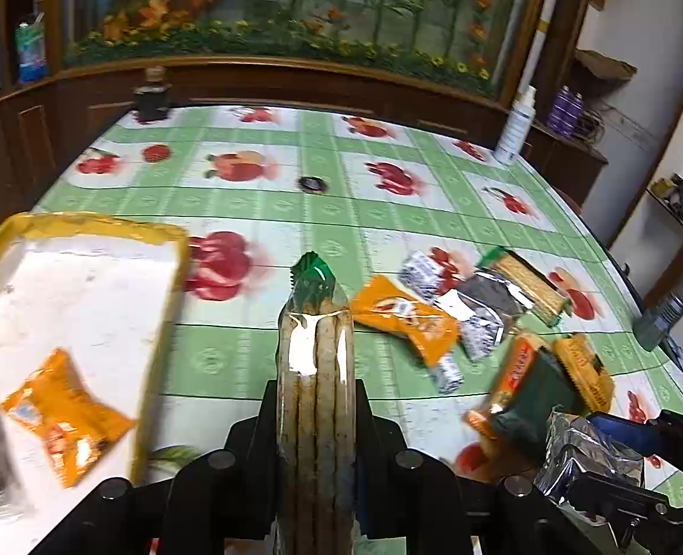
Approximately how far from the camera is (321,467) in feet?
0.267

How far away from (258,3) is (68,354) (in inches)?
50.92

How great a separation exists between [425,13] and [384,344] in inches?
54.55

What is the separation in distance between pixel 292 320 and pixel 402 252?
27.6cm

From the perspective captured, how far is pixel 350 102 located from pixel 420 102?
0.896 feet

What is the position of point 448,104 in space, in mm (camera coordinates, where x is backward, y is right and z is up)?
(-1271, 433, 686)

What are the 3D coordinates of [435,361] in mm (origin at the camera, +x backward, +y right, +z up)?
(-241, 66, -57)

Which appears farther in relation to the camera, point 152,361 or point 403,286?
point 403,286

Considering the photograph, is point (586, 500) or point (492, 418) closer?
point (586, 500)

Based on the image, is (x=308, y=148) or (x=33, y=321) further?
(x=308, y=148)

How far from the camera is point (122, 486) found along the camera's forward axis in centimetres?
5.9

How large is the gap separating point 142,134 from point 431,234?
1.465 ft

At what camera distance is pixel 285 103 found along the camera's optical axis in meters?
1.182

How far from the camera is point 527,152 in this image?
4.477ft

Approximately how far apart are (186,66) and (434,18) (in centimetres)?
94.4

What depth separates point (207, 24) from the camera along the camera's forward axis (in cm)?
98.9

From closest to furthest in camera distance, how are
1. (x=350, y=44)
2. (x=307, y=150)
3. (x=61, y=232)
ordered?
(x=61, y=232) → (x=307, y=150) → (x=350, y=44)

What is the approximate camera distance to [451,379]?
236 millimetres

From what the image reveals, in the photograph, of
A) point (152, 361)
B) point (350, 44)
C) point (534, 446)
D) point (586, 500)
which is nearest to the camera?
point (586, 500)

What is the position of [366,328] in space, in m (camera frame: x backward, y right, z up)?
(-0.279, 0.019, -0.039)

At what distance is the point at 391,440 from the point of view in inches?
3.38

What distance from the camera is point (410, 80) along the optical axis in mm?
1194

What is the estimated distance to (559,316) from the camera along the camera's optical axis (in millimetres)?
318
